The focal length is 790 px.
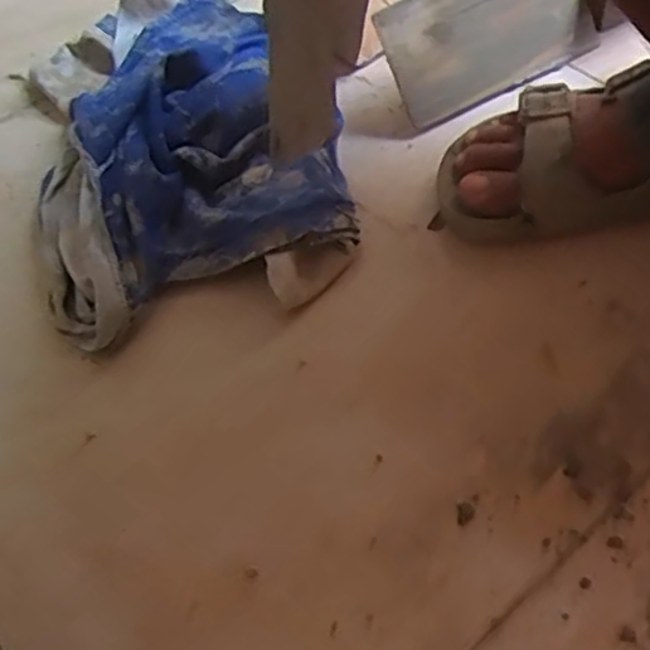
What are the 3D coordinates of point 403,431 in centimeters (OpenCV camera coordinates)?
(4.1, 5.5, 40.8)

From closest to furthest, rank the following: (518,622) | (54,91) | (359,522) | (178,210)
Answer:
(518,622) → (359,522) → (178,210) → (54,91)

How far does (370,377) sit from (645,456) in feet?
0.48

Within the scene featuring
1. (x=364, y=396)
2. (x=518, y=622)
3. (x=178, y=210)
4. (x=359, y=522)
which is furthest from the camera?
(x=178, y=210)

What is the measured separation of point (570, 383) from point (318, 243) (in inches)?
6.38

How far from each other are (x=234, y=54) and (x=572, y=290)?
0.26m

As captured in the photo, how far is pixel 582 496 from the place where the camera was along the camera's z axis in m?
0.38

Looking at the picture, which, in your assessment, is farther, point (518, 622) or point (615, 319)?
point (615, 319)

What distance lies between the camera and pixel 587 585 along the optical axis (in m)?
0.35

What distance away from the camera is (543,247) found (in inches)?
17.98

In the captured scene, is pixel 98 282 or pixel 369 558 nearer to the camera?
pixel 369 558

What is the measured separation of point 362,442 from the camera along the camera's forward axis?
410mm

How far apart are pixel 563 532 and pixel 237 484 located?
0.16 metres

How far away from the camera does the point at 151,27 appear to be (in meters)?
0.57

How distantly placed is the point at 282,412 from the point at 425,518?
97mm

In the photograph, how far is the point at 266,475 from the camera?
1.343ft

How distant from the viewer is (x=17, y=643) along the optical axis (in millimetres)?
373

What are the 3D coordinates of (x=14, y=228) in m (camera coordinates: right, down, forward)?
(-0.199, -0.063, 0.524)

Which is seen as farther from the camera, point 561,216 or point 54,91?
point 54,91

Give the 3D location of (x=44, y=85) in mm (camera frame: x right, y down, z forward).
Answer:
(-202, -174, 582)

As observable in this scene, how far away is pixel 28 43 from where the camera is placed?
64.4cm

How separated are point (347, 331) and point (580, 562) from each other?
0.17m

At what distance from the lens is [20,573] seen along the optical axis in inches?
15.64
